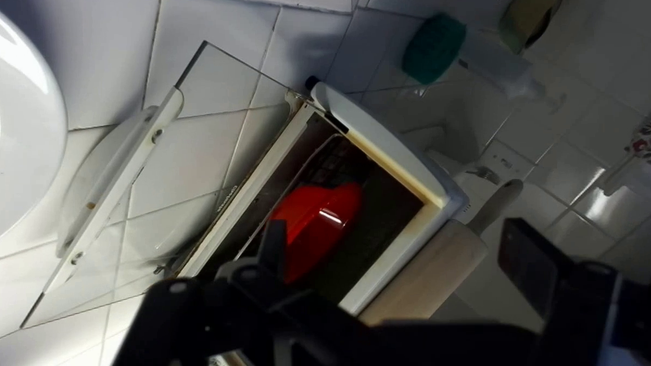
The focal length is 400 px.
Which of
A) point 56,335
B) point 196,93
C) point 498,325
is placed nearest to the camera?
point 498,325

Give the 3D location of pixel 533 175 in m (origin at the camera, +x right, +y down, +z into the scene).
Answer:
(0.484, -0.018, 0.933)

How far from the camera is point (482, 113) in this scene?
948 mm

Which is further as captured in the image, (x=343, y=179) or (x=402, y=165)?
(x=343, y=179)

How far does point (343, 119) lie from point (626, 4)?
754mm

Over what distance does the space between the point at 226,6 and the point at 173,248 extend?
0.954ft

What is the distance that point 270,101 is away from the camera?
41.3cm

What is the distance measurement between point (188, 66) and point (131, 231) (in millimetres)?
188

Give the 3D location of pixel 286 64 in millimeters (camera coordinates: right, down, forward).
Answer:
(-38, -117, 392)

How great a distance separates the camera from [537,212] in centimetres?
95.2

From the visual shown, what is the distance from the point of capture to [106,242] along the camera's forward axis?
0.375m

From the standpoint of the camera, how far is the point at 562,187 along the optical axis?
3.002 ft

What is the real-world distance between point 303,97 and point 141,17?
0.160m

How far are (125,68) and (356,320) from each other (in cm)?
25.8

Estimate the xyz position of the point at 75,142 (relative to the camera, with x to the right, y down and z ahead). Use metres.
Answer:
(-0.178, -0.029, 0.282)

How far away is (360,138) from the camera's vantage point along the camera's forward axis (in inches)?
15.35

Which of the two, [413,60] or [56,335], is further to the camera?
[413,60]

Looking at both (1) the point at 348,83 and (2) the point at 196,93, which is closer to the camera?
(2) the point at 196,93

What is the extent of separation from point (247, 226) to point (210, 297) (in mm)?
384

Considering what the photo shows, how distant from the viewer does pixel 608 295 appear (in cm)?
10.0

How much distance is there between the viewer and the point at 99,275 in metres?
0.402

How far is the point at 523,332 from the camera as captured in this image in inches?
3.72

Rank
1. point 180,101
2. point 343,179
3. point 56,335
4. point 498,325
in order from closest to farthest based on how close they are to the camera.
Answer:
1. point 498,325
2. point 180,101
3. point 56,335
4. point 343,179
